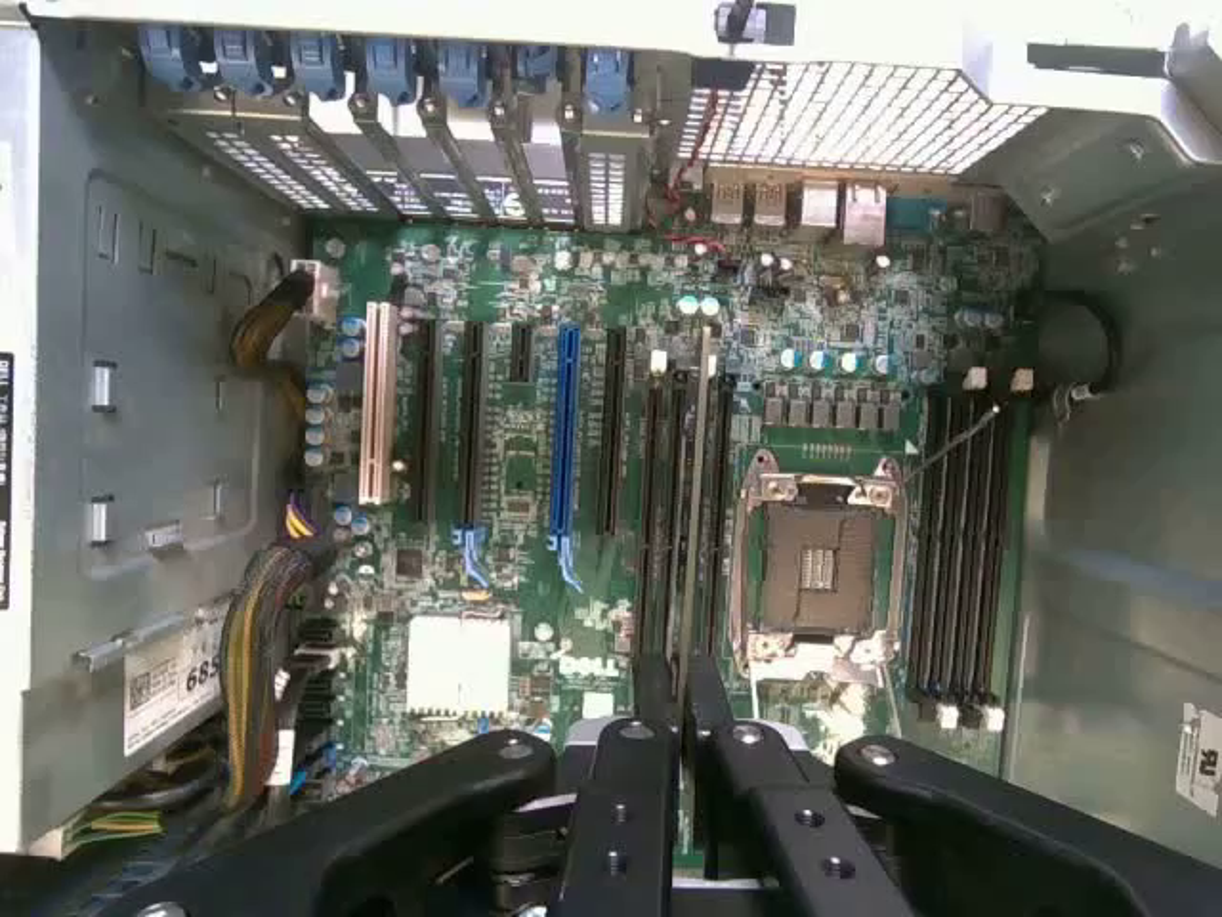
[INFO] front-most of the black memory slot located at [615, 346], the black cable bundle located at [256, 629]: The black cable bundle
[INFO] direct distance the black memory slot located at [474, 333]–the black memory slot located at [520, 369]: 1.0 inches
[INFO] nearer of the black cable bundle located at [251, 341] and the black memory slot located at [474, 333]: The black cable bundle
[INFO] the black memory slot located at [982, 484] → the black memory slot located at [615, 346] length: 6.9 inches
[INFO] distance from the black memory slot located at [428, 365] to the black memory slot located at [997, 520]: 10.2 inches
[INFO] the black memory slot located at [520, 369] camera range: 12.8 inches
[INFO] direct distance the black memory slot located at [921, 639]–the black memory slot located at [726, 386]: 5.7 inches
